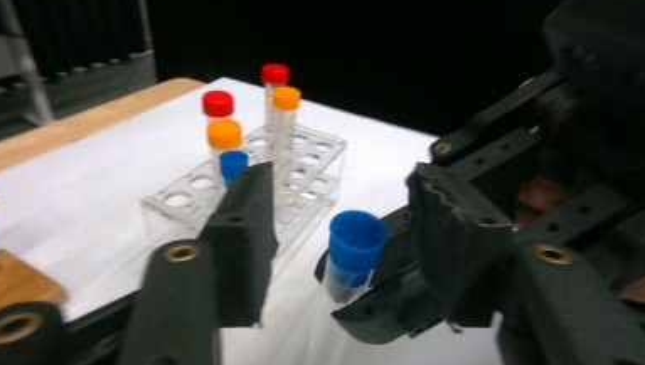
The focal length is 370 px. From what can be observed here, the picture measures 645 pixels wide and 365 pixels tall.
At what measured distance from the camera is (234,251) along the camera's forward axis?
76 millimetres

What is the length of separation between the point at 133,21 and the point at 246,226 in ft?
8.868

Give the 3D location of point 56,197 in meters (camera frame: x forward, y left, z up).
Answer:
(0.327, 0.245, -0.014)

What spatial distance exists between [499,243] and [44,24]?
243.2 centimetres

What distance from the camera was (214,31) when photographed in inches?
54.54

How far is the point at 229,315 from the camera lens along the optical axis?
8.1cm

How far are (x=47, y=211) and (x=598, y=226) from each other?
1.252 ft

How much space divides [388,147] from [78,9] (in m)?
2.233

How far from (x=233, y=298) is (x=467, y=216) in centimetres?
5.2

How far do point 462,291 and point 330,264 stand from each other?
0.044 m

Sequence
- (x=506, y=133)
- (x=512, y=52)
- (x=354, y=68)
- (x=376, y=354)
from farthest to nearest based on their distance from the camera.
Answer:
(x=354, y=68) → (x=512, y=52) → (x=376, y=354) → (x=506, y=133)

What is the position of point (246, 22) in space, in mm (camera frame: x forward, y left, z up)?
(1250, 262, 554)

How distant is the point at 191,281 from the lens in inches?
2.48

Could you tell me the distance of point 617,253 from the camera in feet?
0.319

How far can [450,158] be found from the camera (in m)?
0.139

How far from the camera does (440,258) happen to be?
85 mm

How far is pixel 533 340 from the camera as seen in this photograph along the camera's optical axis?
0.220 feet

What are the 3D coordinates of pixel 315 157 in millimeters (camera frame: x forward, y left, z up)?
(301, 6, 21)

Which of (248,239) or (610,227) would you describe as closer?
(248,239)

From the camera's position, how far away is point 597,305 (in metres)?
0.057

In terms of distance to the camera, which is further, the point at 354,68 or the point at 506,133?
the point at 354,68

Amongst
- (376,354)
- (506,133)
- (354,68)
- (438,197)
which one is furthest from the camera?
(354,68)
